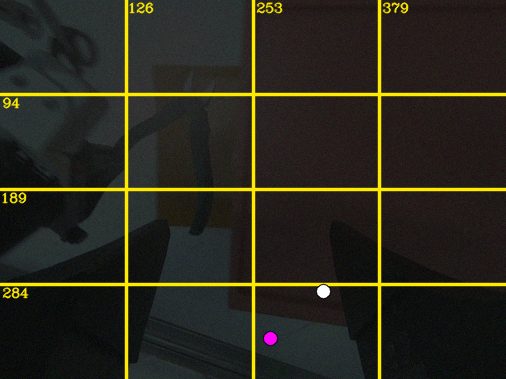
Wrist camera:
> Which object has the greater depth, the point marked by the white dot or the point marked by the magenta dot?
The point marked by the magenta dot.
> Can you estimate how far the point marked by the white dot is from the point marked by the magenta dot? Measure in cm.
29.2 centimeters.
